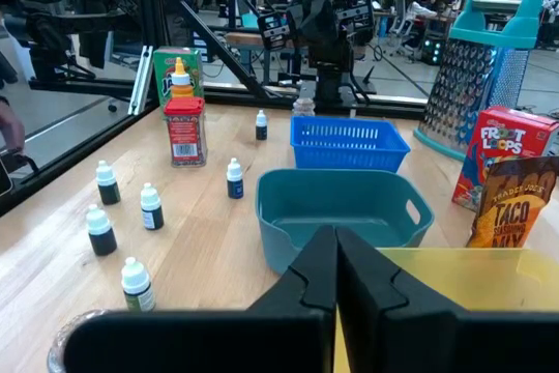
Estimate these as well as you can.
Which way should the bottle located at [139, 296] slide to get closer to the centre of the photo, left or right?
right

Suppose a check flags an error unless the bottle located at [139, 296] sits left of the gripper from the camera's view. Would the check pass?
yes

